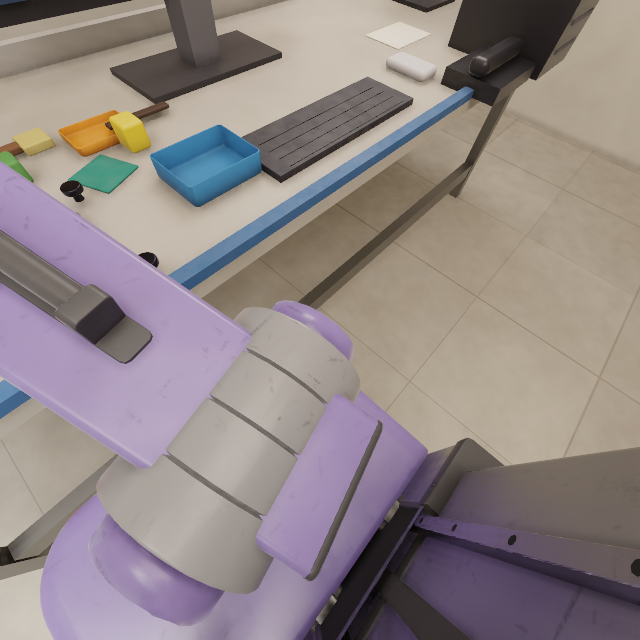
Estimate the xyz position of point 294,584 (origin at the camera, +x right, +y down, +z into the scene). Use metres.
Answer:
(-0.023, 0.237, 0.272)

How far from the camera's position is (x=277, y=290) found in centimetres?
146.0

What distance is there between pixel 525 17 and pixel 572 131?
6.213 feet

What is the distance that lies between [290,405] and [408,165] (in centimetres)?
222.7

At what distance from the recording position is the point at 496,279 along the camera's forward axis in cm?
157.3

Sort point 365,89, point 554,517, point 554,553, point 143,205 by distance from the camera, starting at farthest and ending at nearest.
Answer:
point 365,89 > point 143,205 > point 554,517 > point 554,553

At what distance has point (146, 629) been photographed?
25.2 centimetres

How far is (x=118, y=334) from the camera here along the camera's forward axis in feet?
0.544

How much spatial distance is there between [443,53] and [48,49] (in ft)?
4.042

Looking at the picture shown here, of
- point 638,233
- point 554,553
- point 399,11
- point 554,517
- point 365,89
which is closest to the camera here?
point 554,553

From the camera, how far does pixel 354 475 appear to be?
0.580ft

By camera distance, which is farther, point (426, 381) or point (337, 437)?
point (426, 381)

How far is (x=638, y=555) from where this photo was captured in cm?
8.9

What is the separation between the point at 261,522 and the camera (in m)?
0.155

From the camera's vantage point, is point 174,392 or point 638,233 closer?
point 174,392

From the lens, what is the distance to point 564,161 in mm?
2154

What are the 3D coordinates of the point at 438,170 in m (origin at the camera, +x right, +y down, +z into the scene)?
(0.787, -0.992, 2.015)

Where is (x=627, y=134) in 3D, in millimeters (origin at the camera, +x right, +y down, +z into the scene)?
(2114, -1275, 2087)

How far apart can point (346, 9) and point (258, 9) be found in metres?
0.357

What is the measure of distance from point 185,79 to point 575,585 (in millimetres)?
1160

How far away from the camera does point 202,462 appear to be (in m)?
0.150

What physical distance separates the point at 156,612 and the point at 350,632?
171mm

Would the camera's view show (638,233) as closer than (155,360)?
No
